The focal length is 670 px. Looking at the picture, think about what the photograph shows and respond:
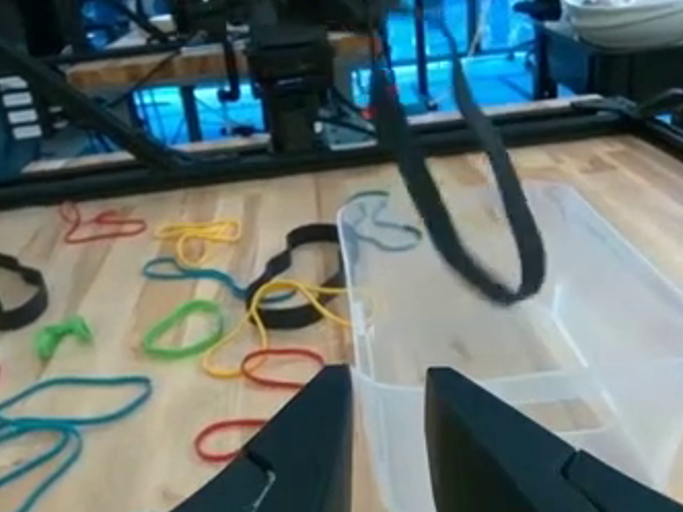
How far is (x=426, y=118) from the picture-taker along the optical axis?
2.696 feet

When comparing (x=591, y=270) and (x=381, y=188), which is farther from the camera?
(x=381, y=188)

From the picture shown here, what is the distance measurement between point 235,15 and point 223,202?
1.051ft

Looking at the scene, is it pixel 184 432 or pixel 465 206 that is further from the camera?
pixel 465 206

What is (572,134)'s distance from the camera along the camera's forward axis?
0.740m

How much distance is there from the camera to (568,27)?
4.470ft

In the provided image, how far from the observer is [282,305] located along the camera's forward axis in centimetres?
46.5

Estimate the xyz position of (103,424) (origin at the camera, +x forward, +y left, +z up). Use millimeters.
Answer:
(363, 131, -93)

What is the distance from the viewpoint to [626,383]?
0.235m

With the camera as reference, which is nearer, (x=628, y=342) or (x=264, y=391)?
(x=628, y=342)

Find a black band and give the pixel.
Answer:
(455, 190)

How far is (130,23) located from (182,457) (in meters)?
1.882

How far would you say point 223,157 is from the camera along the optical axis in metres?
0.750

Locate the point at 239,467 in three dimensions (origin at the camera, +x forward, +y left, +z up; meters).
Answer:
(0.069, 0.011, -0.022)

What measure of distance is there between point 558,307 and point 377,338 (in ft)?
0.380

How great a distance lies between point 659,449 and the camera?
25.8 cm

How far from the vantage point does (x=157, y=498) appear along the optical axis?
308 mm

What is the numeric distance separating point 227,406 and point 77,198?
44.7cm
